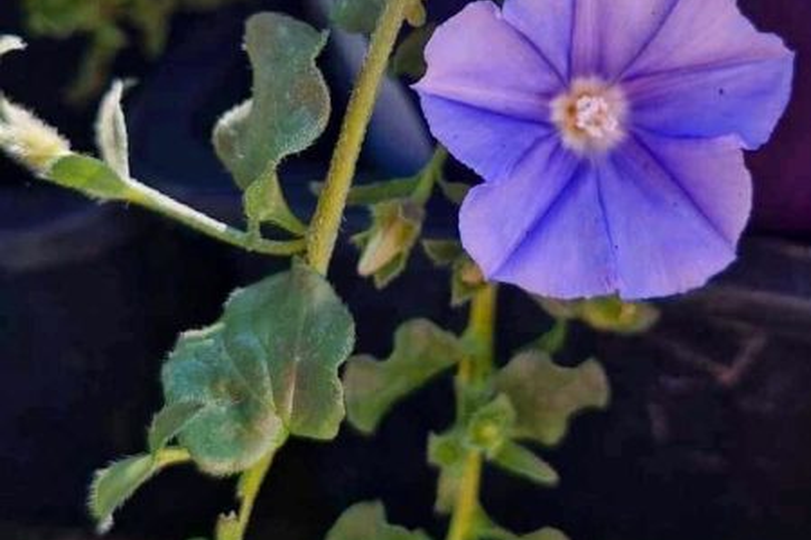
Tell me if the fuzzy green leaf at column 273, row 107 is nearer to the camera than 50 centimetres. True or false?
true
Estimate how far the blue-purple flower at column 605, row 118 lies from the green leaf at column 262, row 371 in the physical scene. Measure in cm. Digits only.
3.6
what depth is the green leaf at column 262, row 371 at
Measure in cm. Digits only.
18.4
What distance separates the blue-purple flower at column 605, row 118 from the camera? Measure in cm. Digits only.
20.2
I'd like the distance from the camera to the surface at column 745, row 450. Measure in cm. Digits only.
23.4
